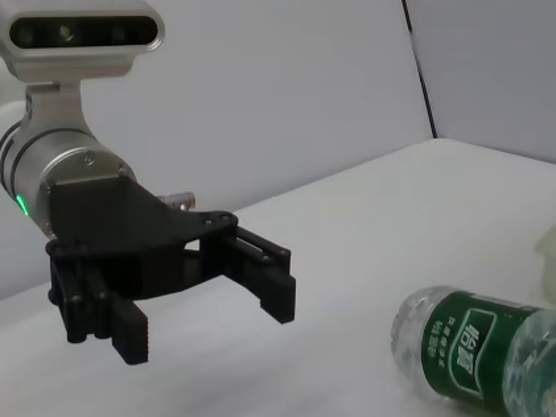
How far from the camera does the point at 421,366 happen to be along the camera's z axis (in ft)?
1.44

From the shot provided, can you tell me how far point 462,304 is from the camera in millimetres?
431

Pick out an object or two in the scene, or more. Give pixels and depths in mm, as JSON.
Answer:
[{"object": "bottle", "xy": [536, 375], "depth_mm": 385}]

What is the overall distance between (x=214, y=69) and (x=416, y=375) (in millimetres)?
527

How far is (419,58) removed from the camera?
37.23 inches

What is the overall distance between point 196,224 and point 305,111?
0.57 meters

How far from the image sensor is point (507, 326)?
0.40 metres

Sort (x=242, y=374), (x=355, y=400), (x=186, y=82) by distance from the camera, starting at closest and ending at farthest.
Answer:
(x=355, y=400)
(x=242, y=374)
(x=186, y=82)

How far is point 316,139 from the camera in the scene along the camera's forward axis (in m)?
0.94

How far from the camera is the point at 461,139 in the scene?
927 millimetres

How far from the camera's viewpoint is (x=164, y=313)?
2.295 ft

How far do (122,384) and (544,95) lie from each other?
46.4 centimetres

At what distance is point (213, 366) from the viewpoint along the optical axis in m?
0.59

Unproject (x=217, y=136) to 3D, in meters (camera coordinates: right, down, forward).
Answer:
(-0.070, -0.083, 0.912)

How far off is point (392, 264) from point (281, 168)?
1.002ft

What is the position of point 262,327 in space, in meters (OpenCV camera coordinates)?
(-0.012, 0.092, 0.620)

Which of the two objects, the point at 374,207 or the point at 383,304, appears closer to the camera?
the point at 383,304

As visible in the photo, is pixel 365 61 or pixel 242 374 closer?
pixel 242 374
